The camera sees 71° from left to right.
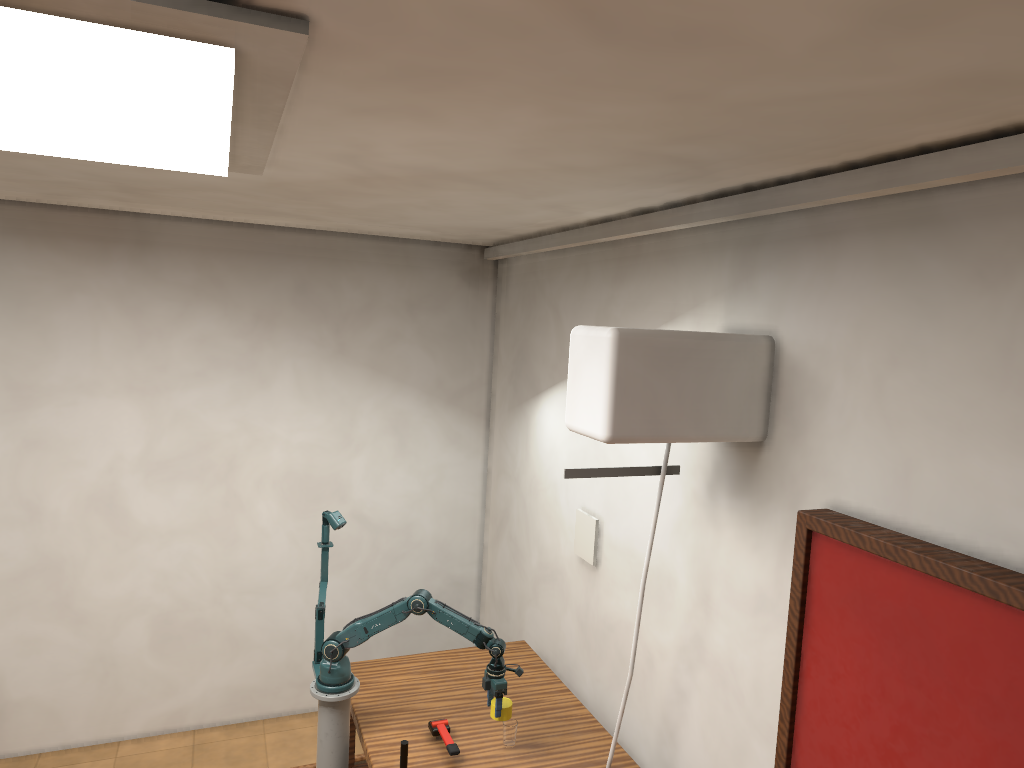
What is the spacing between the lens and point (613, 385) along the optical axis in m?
1.921

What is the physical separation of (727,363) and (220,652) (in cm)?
320.5

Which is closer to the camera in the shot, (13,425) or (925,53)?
(925,53)

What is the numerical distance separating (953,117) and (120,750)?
4.324m

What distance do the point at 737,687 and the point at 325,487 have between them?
2.487 meters

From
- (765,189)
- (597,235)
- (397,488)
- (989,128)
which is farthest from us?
(397,488)

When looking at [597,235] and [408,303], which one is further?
[408,303]

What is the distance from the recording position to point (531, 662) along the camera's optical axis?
10.784 ft

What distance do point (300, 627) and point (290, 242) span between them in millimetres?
2116

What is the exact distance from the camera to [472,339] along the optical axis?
165.88 inches

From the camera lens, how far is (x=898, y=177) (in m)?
1.622

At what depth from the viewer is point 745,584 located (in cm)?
221.1

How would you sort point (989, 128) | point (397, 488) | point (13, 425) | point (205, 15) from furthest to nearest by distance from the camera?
point (397, 488) > point (13, 425) > point (989, 128) > point (205, 15)

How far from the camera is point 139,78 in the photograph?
3.938 ft

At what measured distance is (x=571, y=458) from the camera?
10.858ft

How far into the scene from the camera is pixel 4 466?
3.398 m

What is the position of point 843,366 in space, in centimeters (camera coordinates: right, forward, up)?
(86.8, 188.0, 4.6)

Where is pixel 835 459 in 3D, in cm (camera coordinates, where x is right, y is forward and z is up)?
(85.6, 189.8, -20.0)

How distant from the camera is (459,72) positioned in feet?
4.139

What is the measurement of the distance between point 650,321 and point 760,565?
99.3 centimetres

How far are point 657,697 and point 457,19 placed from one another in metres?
2.399

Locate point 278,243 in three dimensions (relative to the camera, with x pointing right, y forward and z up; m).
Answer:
(-1.223, 3.757, 0.736)

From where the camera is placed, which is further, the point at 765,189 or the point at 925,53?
the point at 765,189
